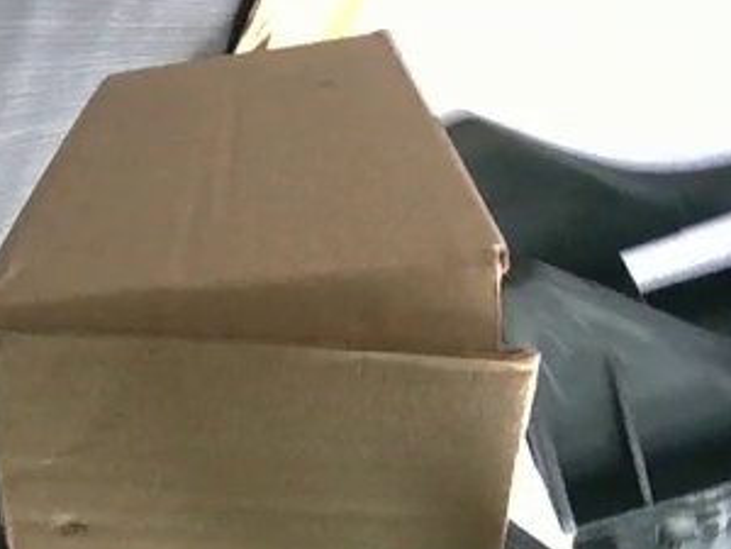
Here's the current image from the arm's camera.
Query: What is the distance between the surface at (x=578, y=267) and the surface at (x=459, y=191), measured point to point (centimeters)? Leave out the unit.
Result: 22
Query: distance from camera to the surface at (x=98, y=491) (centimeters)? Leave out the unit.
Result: 10
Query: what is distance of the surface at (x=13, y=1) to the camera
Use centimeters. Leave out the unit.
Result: 21
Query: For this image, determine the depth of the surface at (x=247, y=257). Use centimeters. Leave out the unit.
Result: 10
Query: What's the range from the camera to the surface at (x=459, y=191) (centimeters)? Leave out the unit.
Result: 11
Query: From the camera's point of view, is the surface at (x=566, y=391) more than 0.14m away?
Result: yes
